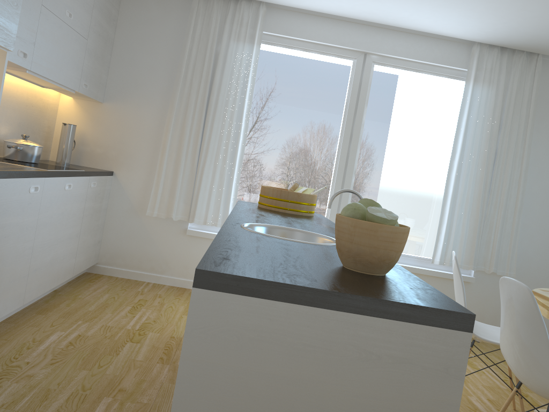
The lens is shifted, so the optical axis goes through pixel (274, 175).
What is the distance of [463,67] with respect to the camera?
448cm

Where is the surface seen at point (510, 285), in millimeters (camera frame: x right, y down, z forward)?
(1042, 485, 2099)

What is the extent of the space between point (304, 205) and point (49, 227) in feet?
5.59

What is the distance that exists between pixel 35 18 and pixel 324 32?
2.48 m

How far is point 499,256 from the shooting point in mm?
4424

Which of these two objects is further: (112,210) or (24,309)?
(112,210)

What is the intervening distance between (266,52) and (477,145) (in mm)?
2150

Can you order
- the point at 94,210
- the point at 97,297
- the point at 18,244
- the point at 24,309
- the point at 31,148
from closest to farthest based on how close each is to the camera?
the point at 18,244 < the point at 24,309 < the point at 31,148 < the point at 97,297 < the point at 94,210

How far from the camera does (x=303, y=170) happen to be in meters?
4.52

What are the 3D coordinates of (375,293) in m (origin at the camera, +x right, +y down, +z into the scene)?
(0.22, 0.26, 1.05)

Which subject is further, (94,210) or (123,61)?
(123,61)

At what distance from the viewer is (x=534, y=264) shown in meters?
4.52

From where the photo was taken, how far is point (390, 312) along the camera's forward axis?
1.00 m

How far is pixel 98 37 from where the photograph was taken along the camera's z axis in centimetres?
398

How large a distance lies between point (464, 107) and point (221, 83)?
2276 millimetres

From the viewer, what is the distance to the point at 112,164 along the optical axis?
436 centimetres

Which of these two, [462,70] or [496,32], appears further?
[462,70]

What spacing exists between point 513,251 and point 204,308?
4.21m

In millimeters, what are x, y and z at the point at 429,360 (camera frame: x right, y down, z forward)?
(327, 391, 1004)

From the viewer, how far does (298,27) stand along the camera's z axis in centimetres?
442

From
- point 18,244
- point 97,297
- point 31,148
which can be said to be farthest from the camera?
point 97,297

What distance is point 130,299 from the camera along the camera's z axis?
3784 millimetres

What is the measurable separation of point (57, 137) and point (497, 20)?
392cm
